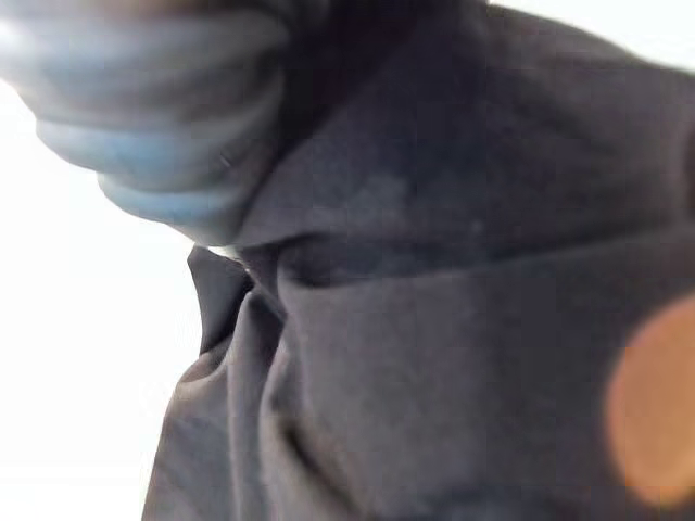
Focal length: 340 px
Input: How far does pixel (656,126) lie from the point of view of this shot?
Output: Approx. 2.7 in
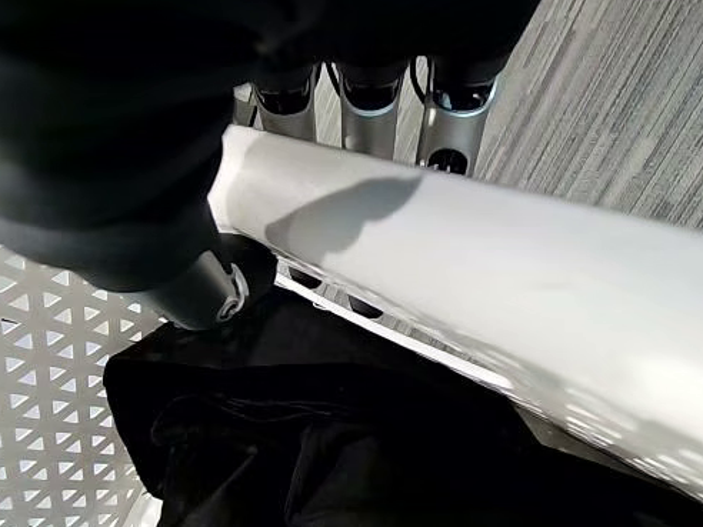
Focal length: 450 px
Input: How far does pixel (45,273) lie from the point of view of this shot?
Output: Approx. 7.1 in
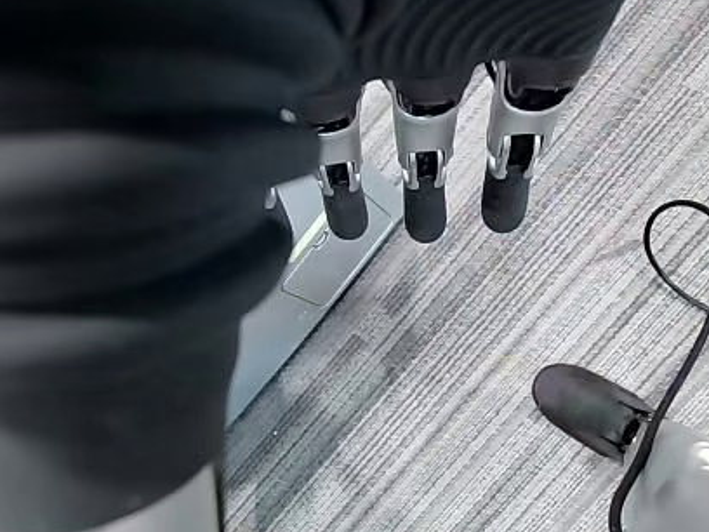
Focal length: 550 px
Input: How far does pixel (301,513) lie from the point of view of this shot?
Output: Approx. 24.9 in
